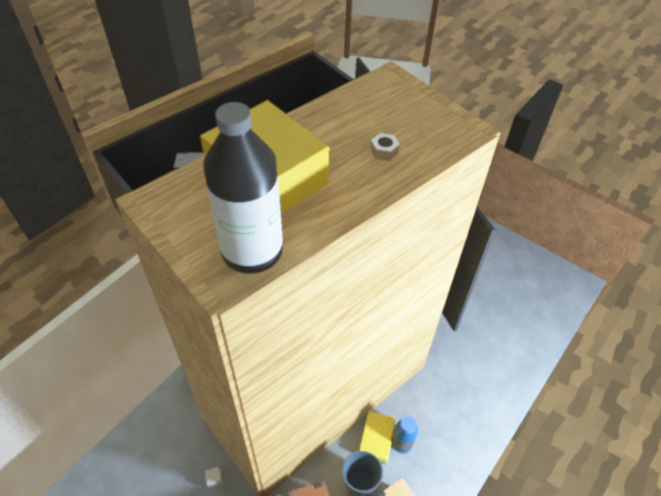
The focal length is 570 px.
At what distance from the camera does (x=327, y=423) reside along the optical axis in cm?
109.0

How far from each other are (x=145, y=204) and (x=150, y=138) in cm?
20.8

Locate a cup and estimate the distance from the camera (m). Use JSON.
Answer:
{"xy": [362, 472], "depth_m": 1.159}

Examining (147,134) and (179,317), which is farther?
(147,134)

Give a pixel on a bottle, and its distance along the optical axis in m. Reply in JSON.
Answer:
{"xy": [404, 435], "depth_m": 1.126}

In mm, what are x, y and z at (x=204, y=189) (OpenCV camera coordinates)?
(-157, -73, 703)

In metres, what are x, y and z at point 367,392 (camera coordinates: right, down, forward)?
(0.074, 0.288, 1.138)

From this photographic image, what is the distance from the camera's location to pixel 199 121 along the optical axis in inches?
35.33

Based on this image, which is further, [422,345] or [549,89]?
[549,89]

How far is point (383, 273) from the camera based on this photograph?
31.83 inches

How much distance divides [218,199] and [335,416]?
0.68 m

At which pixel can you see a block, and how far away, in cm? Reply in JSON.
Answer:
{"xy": [213, 477], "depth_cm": 112.7}

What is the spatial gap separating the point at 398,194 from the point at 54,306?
212.9cm

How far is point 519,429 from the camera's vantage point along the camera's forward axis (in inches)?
83.17

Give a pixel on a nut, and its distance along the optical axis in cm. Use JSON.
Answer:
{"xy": [383, 143], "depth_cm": 75.3}

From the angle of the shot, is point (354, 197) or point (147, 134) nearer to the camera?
point (354, 197)

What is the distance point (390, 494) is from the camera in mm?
1067

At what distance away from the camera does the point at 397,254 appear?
0.80 m

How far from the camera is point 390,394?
1.27 meters

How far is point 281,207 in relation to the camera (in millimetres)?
672

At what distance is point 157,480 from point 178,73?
174.5 centimetres
